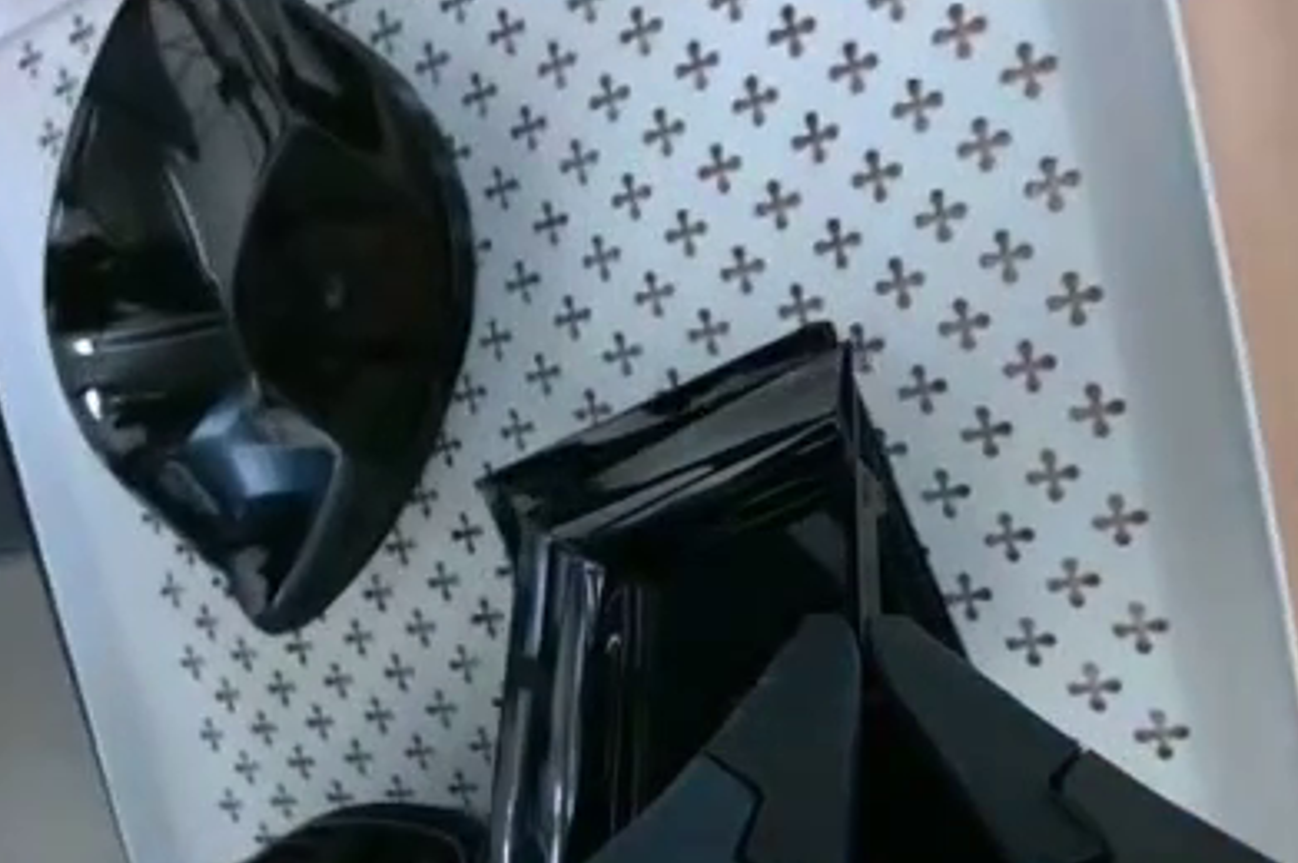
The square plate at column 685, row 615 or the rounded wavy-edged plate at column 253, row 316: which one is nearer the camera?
square plate
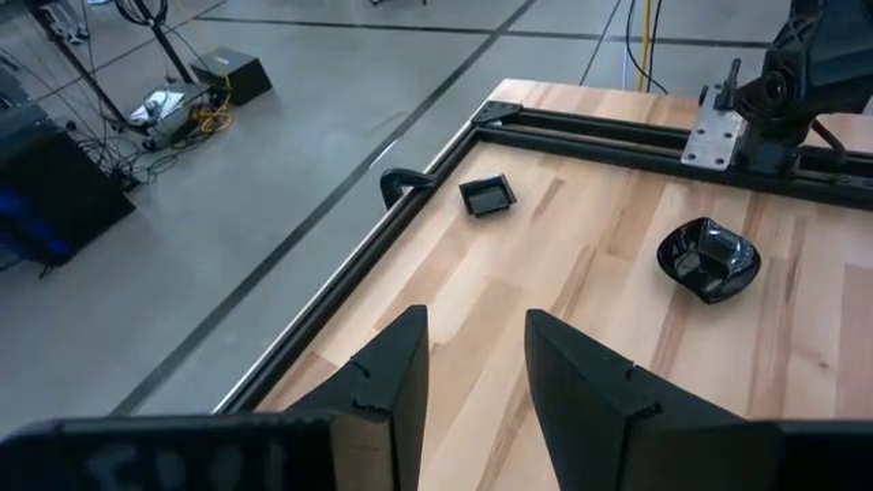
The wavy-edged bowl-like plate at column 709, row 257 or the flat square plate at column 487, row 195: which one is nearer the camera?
wavy-edged bowl-like plate
